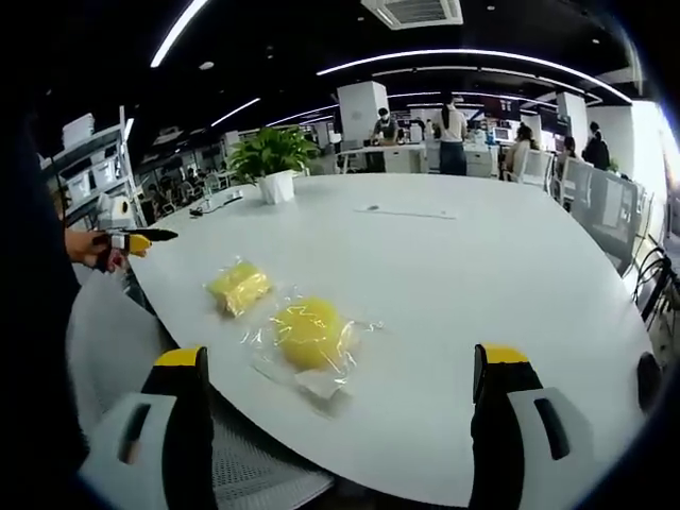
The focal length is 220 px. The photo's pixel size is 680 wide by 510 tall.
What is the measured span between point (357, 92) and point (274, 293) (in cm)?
581.0

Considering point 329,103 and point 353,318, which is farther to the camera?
point 329,103

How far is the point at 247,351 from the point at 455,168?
9.647 ft

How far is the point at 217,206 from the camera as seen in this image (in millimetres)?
1129

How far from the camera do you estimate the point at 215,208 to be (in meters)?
1.10

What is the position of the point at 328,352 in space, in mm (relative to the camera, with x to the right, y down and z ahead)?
(-13, 104, 214)

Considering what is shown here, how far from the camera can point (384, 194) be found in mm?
816

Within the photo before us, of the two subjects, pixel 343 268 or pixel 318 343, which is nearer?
pixel 318 343

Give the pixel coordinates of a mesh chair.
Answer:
[255, 468]

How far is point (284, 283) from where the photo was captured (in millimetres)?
380

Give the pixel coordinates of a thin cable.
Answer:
[410,214]

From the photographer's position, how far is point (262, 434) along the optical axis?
151 mm

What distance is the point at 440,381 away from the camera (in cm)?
17.9

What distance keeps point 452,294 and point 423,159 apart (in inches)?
131.57

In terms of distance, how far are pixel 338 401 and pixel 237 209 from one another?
996 millimetres

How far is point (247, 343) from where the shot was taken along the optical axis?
259 millimetres

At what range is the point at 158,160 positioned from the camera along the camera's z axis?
4.25 metres

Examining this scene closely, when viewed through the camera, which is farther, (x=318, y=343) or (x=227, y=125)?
(x=227, y=125)

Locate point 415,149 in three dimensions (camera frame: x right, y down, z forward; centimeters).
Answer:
(107.9, -148.4, 288.8)
